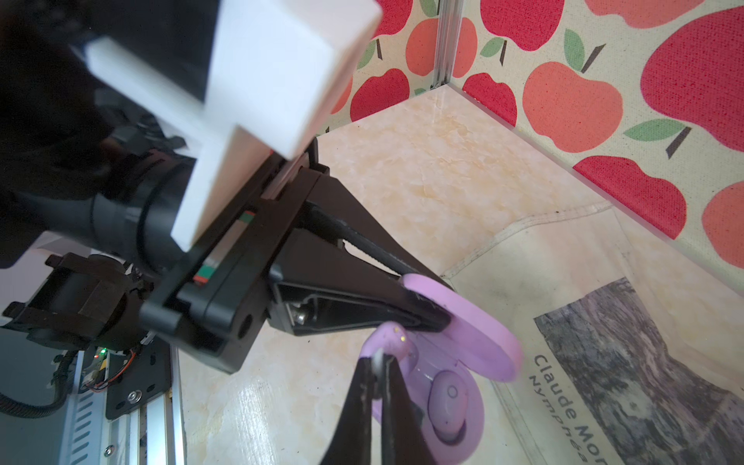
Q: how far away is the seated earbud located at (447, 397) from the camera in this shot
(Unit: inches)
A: Its depth is about 4.2 in.
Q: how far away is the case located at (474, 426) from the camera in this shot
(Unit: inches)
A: Its depth is about 4.1 in.
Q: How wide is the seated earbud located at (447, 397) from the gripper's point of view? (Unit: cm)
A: Probably around 1.6 cm.
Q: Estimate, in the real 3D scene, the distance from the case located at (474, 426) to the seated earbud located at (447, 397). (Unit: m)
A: Around 0.015 m.
